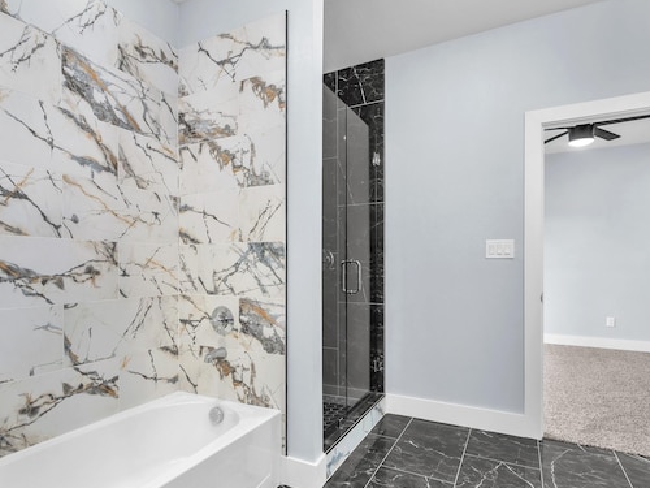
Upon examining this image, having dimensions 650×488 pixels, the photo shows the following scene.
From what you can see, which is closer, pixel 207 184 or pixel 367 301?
pixel 207 184

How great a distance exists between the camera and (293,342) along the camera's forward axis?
6.82 ft

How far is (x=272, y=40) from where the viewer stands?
2125 millimetres

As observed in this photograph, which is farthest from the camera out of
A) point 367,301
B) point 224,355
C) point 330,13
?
point 367,301

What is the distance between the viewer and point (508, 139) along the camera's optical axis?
2.83m

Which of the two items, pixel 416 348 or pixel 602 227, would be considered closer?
pixel 416 348

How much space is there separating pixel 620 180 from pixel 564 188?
22.6 inches

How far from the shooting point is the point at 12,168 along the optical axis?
1.57m

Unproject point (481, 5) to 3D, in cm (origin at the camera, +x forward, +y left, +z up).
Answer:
(262, -95, 146)

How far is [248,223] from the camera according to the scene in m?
2.17

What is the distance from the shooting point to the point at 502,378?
282 cm

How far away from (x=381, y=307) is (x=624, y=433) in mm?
1676

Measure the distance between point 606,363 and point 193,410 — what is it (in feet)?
14.5

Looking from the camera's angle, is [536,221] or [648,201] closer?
[536,221]

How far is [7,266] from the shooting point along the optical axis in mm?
1545

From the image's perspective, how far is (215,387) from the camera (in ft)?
7.45

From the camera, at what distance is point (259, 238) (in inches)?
84.5

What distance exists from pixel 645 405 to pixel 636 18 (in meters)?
2.71

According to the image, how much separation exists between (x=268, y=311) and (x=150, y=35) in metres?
1.65

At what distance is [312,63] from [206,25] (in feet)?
2.58

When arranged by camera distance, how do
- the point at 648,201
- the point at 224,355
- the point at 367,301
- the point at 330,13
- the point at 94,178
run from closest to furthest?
1. the point at 94,178
2. the point at 224,355
3. the point at 330,13
4. the point at 367,301
5. the point at 648,201

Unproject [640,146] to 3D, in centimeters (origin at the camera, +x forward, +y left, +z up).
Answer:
(533, -377, 117)

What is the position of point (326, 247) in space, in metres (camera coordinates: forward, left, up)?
(2.39, 0.00, -0.02)
